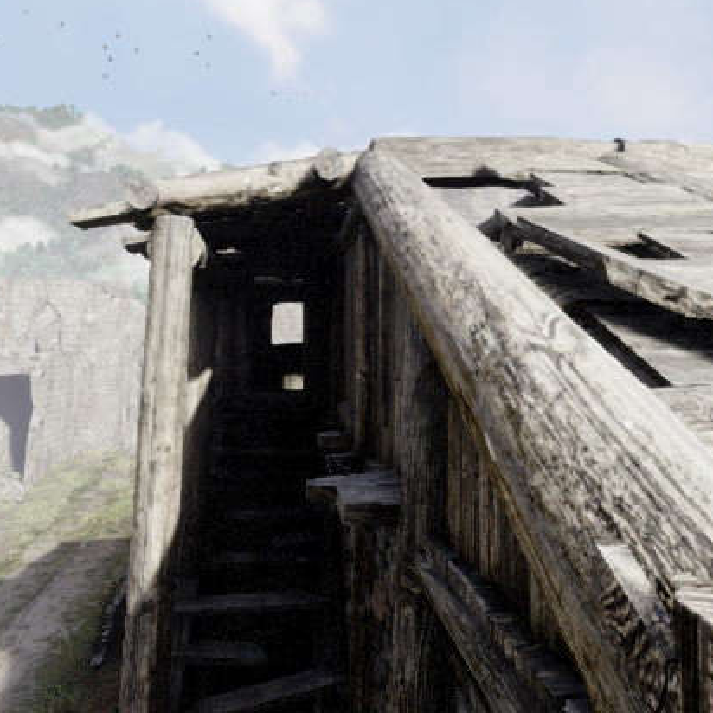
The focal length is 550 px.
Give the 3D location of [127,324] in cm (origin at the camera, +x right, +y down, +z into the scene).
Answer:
(-1446, -215, 3471)

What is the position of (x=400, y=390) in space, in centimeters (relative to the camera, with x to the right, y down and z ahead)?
(33, 23, 417)

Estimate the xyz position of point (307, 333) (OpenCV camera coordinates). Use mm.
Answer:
(-908, -470, 10145)

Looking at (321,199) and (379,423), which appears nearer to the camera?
(379,423)

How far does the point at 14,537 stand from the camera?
75.8 feet

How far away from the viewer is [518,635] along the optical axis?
1.94 meters

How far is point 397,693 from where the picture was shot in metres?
3.19

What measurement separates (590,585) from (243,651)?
683 cm

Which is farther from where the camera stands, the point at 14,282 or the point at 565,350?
the point at 14,282

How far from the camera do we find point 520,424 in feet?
5.64

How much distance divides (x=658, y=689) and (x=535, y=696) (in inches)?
32.0

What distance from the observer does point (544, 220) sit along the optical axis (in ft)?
12.4

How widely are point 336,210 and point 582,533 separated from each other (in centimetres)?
702

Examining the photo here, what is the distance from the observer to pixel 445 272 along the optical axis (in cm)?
273

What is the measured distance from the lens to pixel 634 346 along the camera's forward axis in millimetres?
2112

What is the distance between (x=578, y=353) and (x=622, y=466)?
505 mm

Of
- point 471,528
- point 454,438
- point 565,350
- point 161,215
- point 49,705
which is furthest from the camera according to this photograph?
point 49,705

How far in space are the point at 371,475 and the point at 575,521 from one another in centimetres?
297

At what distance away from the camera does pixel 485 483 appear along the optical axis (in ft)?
7.97

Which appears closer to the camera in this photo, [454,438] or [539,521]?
[539,521]

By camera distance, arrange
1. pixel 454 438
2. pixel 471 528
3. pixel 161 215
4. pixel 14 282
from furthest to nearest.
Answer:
1. pixel 14 282
2. pixel 161 215
3. pixel 454 438
4. pixel 471 528

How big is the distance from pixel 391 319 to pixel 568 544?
326cm

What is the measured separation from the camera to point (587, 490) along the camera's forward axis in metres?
1.39
